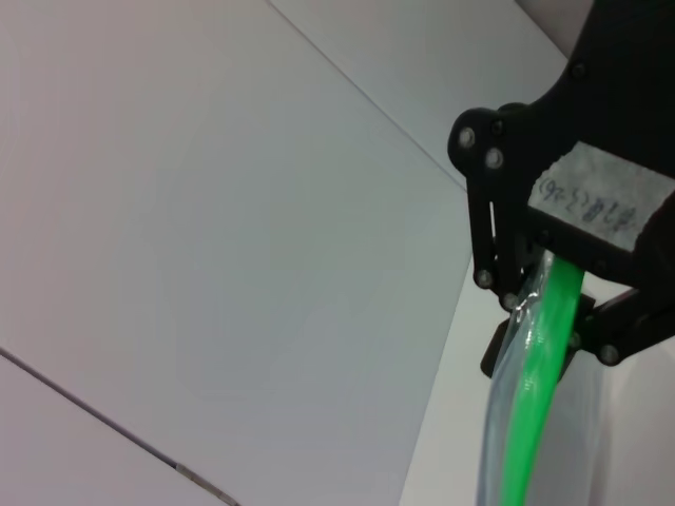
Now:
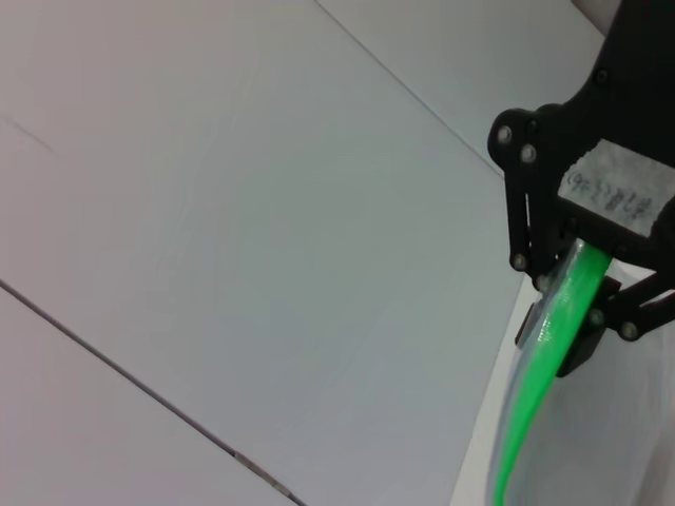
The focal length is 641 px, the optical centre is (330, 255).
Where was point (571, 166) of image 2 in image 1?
[543, 172]
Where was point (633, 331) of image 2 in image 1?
[614, 355]
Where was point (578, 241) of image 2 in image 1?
[547, 254]
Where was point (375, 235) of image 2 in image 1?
[316, 230]
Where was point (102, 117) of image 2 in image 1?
[16, 111]
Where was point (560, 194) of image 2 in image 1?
[531, 204]
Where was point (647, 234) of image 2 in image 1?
[630, 248]
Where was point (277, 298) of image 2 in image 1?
[216, 300]
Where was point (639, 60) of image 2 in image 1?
[621, 52]
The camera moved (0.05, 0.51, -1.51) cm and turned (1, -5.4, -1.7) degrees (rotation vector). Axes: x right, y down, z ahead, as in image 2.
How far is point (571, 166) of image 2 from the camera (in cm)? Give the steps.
Same point in image 1: (543, 172)
Lens distortion: small
With the camera's turn undone = (543, 172) rotated by (-1, 5.4, 1.7) degrees = (614, 188)
Shift in x = 614 - 571 = 43 px
Pixels from centre = 614 - 330 = 284 px
Depth = (focal length * move right - pixels from centre * move ahead) / shift = (641 * 0.05 - 284 * (-1.51)) / 43 = (32.05 - (-428.84)) / 43 = 460.89 / 43 = 10.7 cm
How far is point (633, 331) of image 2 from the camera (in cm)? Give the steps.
Same point in image 1: (614, 355)
Lens distortion: small
With the camera's turn undone = (614, 355) rotated by (-1, 5.4, 1.7) degrees = (687, 381)
Shift in x = 687 - 633 = 54 px
Pixels from centre = 687 - 330 = 357 px
Depth = (focal length * move right - pixels from centre * move ahead) / shift = (641 * 0.05 - 357 * (-1.51)) / 54 = (32.05 - (-539.07)) / 54 = 571.12 / 54 = 10.6 cm
